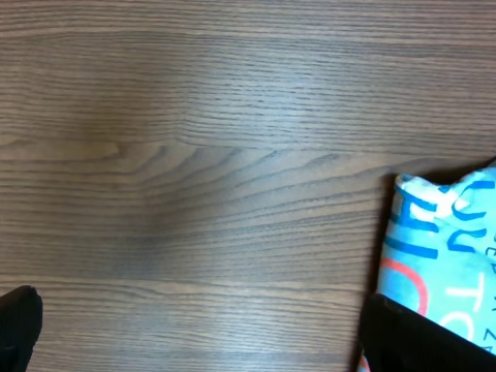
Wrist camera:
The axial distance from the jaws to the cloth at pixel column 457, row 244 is 15 cm.
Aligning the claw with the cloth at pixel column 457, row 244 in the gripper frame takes 20 cm right and 9 cm down.
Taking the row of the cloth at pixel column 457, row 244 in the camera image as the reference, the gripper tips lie below it.
